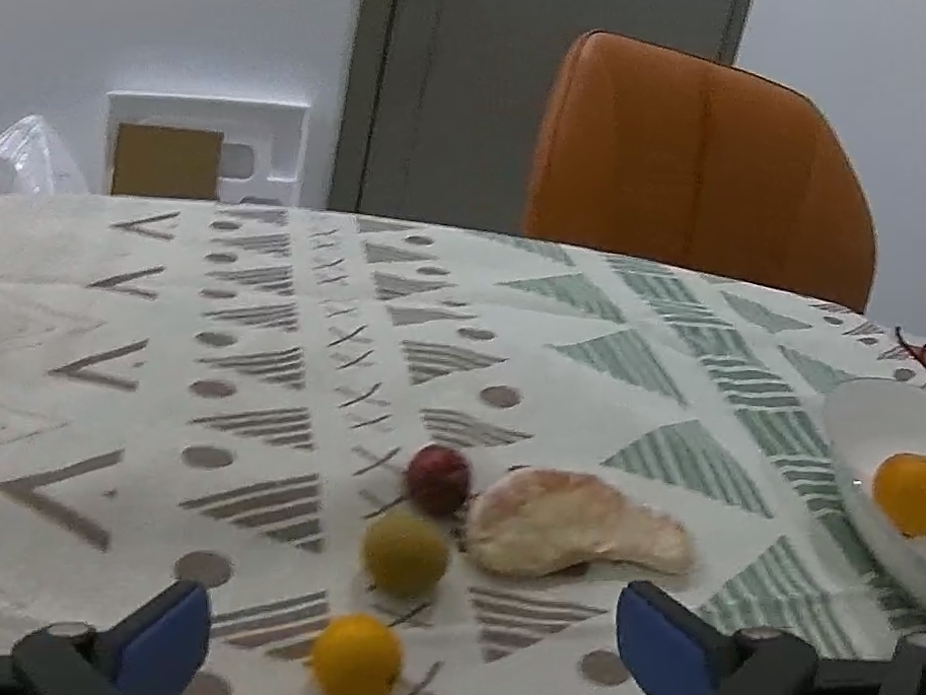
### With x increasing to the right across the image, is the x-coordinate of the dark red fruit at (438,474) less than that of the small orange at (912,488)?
yes

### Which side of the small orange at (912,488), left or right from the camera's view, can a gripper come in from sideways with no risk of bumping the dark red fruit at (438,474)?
right

